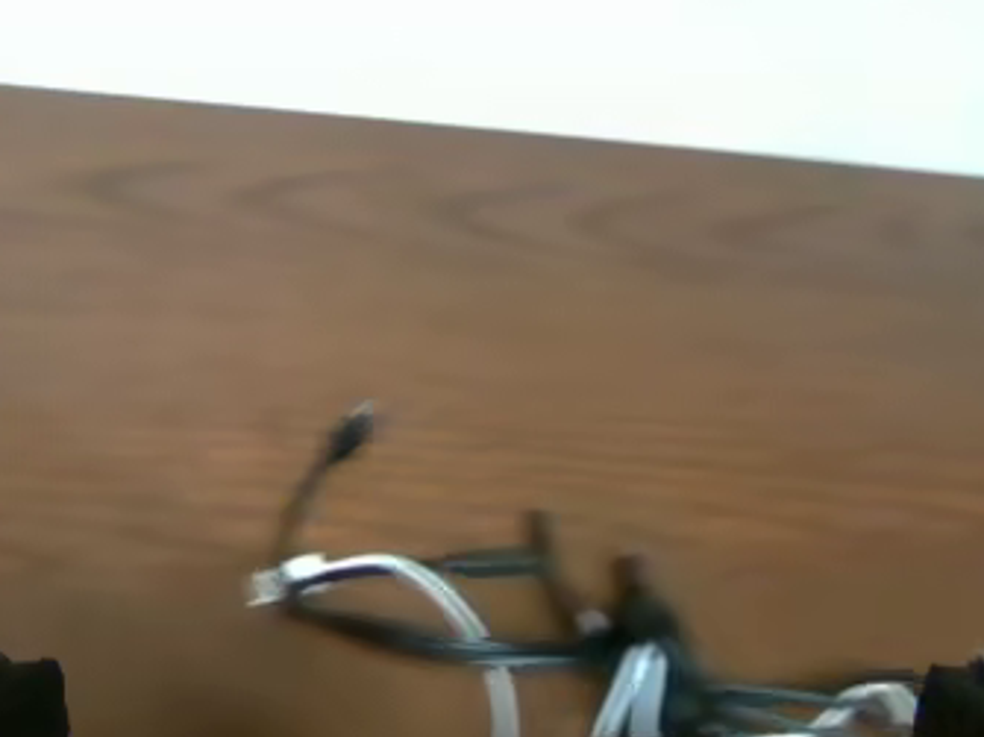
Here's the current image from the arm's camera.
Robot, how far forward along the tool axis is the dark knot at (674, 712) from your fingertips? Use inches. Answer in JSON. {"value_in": 6.1}
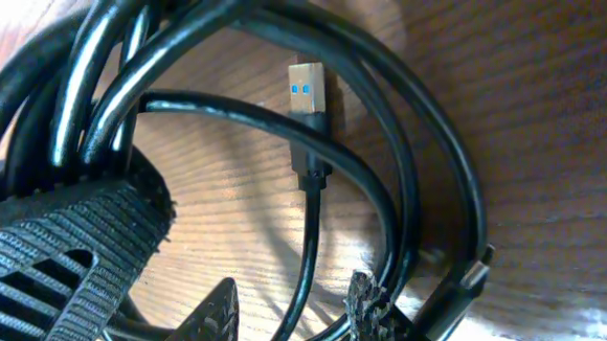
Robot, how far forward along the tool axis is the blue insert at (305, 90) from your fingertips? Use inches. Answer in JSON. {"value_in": 0.8}
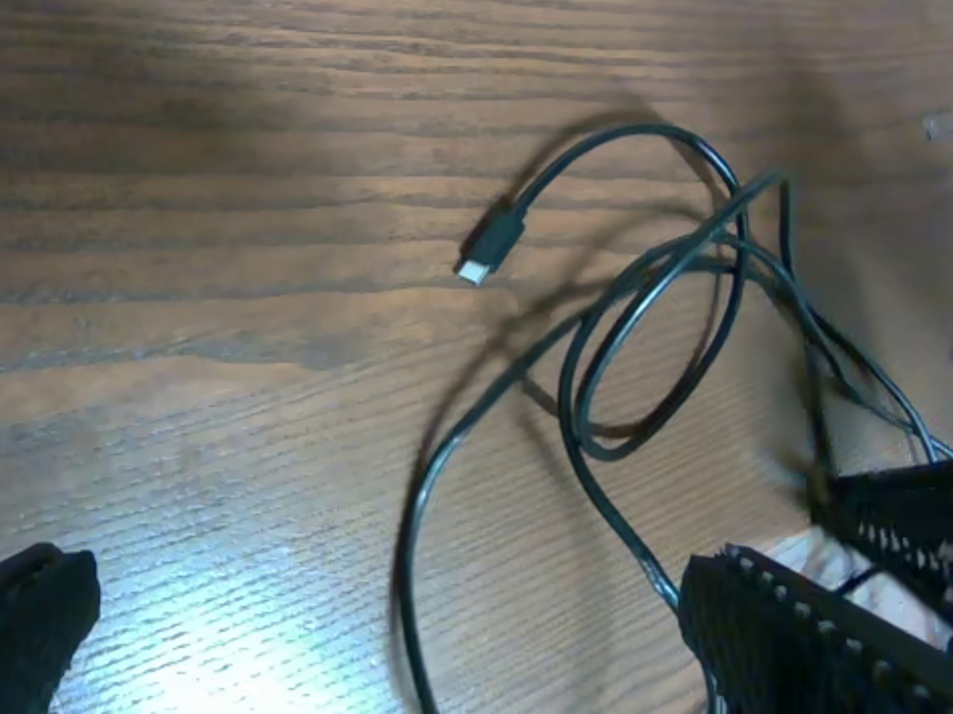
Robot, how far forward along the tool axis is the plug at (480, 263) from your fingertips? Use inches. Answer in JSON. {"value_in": 5.3}
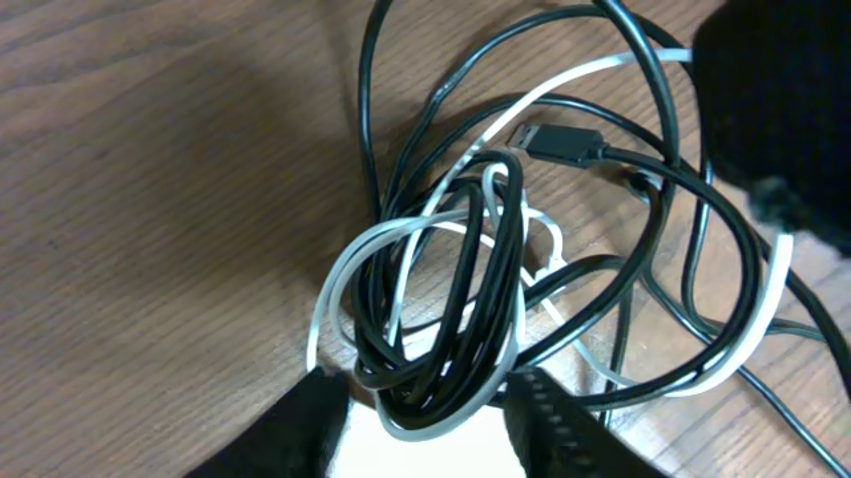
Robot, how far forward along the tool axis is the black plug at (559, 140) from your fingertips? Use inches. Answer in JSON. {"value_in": 4.2}
